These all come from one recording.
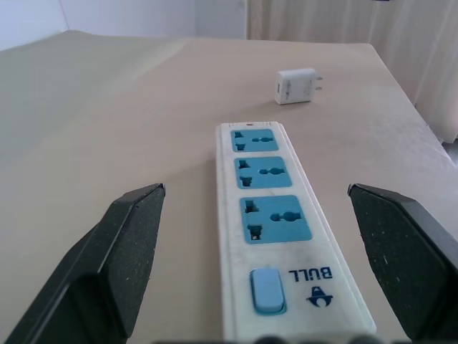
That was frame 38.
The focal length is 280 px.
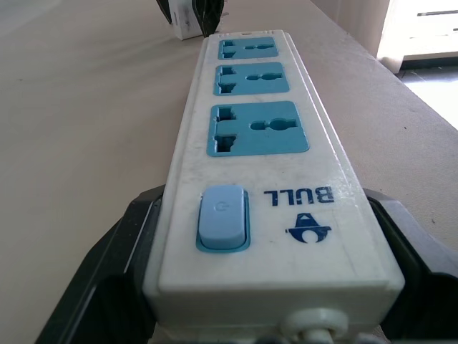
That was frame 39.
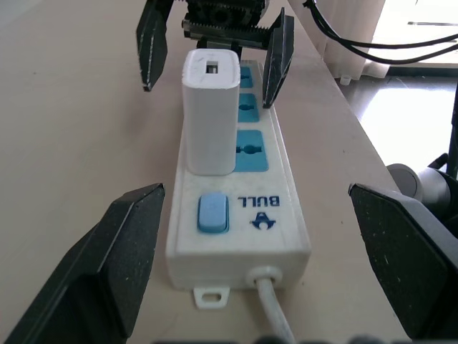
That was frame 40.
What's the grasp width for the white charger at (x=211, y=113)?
0.8 in.
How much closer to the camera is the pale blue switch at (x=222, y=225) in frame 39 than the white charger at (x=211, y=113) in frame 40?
1.9 in.
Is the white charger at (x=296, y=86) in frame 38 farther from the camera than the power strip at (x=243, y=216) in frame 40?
Yep.
